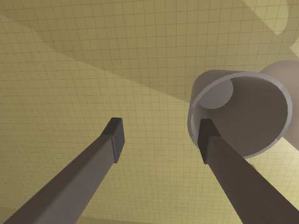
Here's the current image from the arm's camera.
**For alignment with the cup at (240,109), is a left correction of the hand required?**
no

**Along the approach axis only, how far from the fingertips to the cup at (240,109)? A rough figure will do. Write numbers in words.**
fifty-four millimetres

